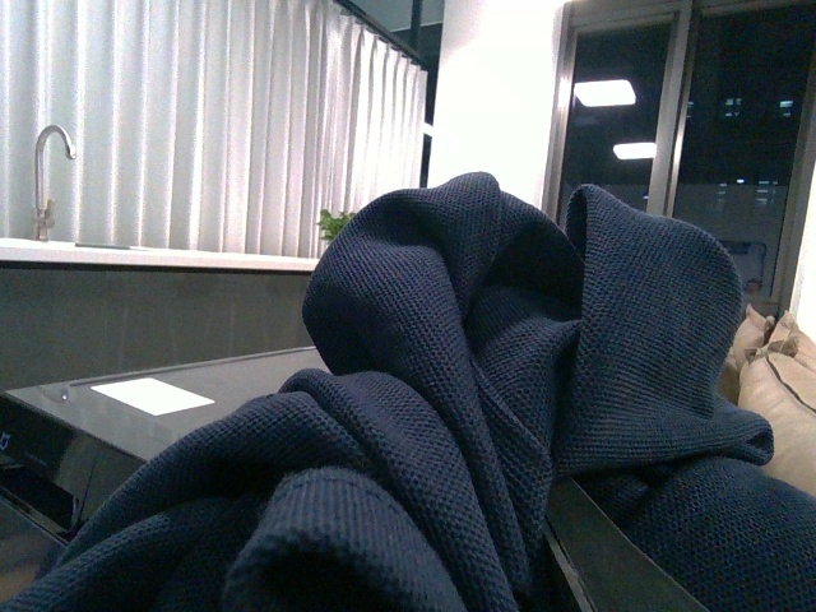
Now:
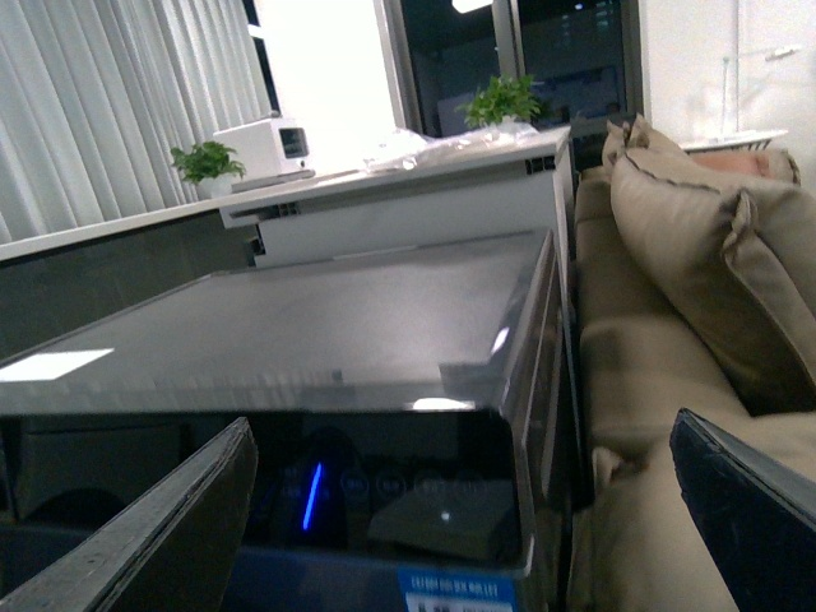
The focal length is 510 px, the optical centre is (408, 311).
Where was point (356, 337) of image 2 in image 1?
hidden
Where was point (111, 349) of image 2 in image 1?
[211, 401]
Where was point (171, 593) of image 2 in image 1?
on the gripper
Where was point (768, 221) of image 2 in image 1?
out of view
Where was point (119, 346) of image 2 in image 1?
[219, 398]
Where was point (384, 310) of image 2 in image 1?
hidden
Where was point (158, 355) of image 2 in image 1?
hidden
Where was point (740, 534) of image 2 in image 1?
on the gripper
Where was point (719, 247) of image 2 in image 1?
out of view
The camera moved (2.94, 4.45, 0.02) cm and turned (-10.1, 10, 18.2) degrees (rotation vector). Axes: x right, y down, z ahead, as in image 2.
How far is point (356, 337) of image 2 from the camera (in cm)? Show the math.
Same point in image 1: hidden, so can't triangulate
Estimated depth ≈ 43.9 cm
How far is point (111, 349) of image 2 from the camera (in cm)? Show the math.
Same point in image 1: (211, 401)
Lens distortion: small
With the camera's turn undone = (211, 401) rotated by (10.1, -10, -18.2) degrees = (136, 389)
Disparity in y = 389 − 349 = 40 px
Pixels from centre = 389 − 311 = 78 px
Depth = (focal length × move down − pixels from centre × move ahead) / disparity = (510 × 4.45 − 78 × 0.02) / 40 = (2269.5 − 1.56) / 40 = 2267.94 / 40 = 56.7 cm
